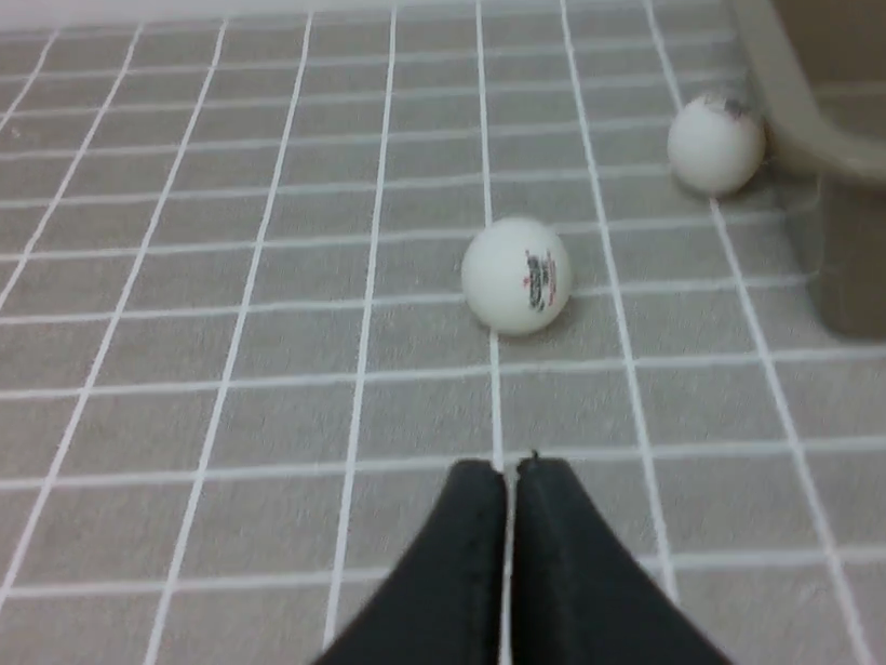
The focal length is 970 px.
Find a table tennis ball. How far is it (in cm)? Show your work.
Pixel: (514, 268)
Edges: (490, 225), (542, 328)
Size in the image = √((542 − 490)² + (328 − 225)²) = 115 px
True size ≈ 4.2 cm
Distance from the camera = focal length × true size / size in the image = 970 × 4.2 / 115 = 35.4 cm
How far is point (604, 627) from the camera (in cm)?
7.9
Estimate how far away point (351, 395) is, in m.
0.337
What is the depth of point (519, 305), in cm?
34.3
